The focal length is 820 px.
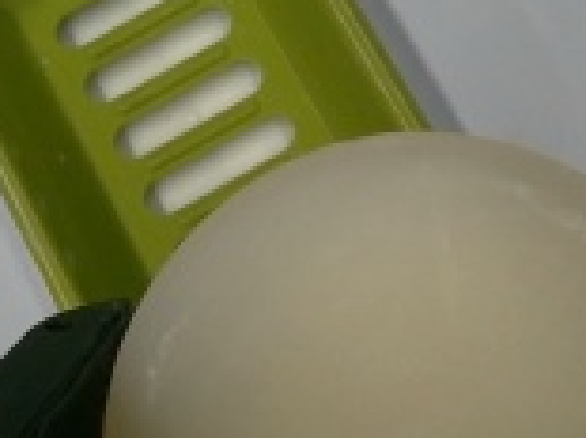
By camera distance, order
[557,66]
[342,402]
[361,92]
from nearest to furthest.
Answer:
[342,402]
[361,92]
[557,66]

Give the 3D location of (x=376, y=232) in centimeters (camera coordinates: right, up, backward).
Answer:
(0.8, -0.1, -7.6)

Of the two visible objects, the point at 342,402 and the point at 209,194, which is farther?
the point at 209,194

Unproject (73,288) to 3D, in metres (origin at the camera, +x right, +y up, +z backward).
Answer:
(-0.049, -0.016, -0.185)

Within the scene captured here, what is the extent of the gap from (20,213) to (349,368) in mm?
134

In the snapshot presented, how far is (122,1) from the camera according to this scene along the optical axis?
0.229 metres

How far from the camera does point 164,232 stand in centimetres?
21.2

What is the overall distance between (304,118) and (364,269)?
143 mm

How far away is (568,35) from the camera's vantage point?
0.222 meters

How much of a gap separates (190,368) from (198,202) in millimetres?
137

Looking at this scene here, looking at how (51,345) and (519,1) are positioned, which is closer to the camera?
(51,345)

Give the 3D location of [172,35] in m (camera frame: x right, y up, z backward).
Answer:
(-0.032, 0.048, -0.225)

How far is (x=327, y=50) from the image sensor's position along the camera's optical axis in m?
0.200

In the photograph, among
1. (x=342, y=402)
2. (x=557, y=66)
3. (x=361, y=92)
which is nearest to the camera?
(x=342, y=402)

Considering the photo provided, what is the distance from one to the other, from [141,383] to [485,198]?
0.037m

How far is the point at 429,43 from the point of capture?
0.743 ft

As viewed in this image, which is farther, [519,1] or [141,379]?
[519,1]

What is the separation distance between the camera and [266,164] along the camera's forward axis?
8.39 inches

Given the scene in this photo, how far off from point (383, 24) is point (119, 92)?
2.90 inches

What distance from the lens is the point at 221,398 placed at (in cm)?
7.6

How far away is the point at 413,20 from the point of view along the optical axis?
22.8 cm

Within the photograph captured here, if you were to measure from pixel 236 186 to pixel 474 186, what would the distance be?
0.139m

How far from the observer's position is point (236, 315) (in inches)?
3.03
